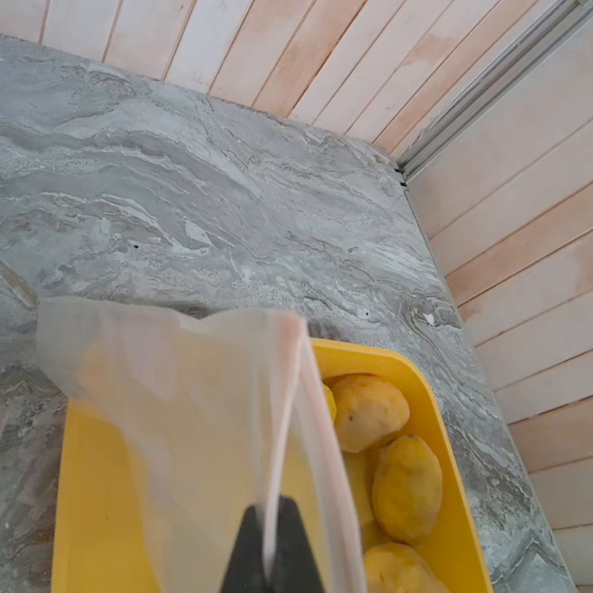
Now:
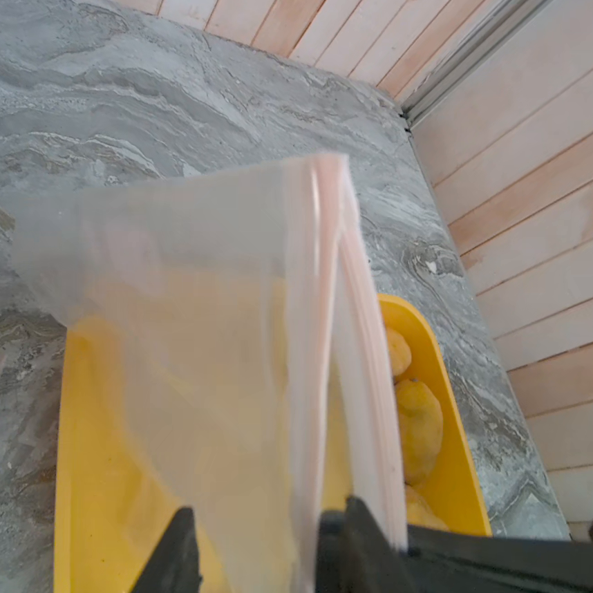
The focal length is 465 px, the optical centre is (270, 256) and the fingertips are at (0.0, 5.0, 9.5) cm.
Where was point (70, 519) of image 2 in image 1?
[66, 587]
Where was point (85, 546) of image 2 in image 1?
out of view
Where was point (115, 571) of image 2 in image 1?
out of view
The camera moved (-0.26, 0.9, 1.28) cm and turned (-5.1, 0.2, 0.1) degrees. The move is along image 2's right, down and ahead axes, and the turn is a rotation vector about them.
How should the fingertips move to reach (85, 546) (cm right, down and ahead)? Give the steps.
Match in image 1: out of view, so can't triangulate
Estimated depth ≈ 27.7 cm
Right of the camera ≈ -11.0 cm
Down from the camera ≈ 16.1 cm
From the fingertips = (right, down, depth) − fingertips = (-11.0, 16.1, 27.7) − (0.0, 5.0, 9.5) = (-11.0, 11.1, 18.2) cm
Between the fingers? no
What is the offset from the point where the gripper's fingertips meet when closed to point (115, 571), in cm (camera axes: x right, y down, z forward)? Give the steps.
Match in image 1: out of view, so can't triangulate
Estimated depth ≈ 28.5 cm
Right of the camera ≈ -9.5 cm
Down from the camera ≈ 18.1 cm
From the fingertips = (right, down, depth) − fingertips = (-9.5, 18.1, 28.5) − (0.0, 5.0, 9.5) = (-9.5, 13.1, 19.0) cm
Between the fingers? no
